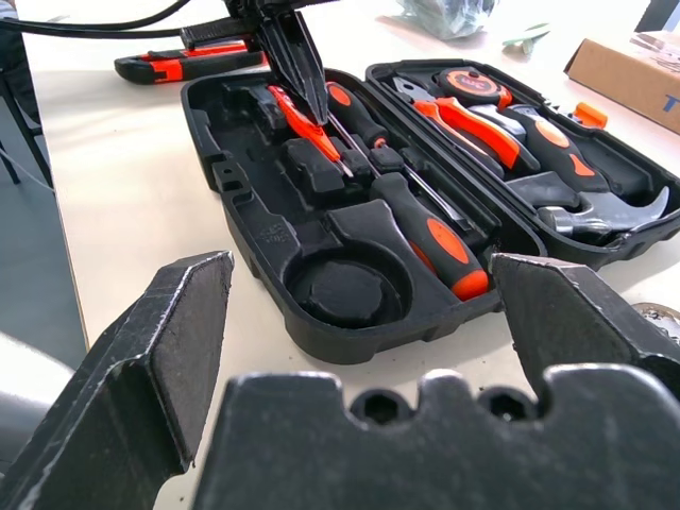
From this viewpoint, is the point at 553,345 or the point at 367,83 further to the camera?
the point at 367,83

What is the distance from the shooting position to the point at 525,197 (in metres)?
0.255

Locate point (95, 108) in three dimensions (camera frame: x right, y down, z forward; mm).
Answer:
(-191, -115, 329)

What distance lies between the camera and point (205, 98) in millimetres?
298

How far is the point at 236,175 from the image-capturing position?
0.737ft

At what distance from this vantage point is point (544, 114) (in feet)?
1.143

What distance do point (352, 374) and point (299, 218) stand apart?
0.099 meters

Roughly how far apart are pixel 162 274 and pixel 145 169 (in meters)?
0.231

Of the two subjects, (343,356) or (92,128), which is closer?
(343,356)

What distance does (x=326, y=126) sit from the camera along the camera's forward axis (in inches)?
11.62

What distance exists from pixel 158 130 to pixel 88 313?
173 millimetres

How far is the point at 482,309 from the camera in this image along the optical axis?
18.7cm

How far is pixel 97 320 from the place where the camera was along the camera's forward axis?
0.629 feet

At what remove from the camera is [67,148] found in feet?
0.940

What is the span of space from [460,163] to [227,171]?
14.5 centimetres

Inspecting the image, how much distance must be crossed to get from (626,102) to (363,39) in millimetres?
300

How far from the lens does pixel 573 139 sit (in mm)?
319

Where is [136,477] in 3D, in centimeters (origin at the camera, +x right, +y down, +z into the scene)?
(-2.9, 3.3, 6.1)

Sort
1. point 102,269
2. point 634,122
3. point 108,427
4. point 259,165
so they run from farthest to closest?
1. point 634,122
2. point 259,165
3. point 102,269
4. point 108,427

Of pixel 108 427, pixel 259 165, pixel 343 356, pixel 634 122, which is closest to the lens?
pixel 108 427

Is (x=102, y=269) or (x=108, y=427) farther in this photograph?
(x=102, y=269)

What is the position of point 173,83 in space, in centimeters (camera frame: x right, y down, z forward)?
(-14.5, -15.2, 37.3)

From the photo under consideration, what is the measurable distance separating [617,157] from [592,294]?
0.301 metres
